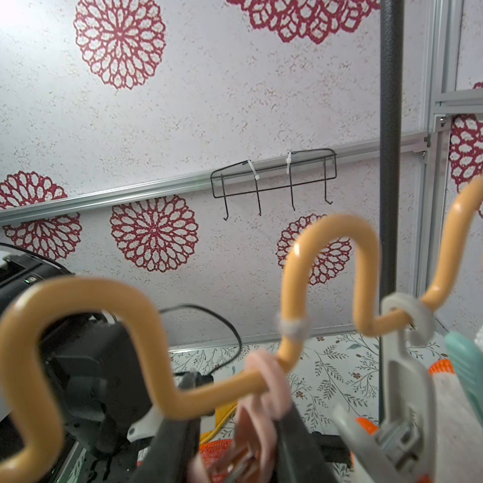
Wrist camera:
| three-part TCP move to the pink clothespin @ (279, 390) | Right 1.2 centimeters, up 2.1 centimeters, back 1.5 centimeters. |
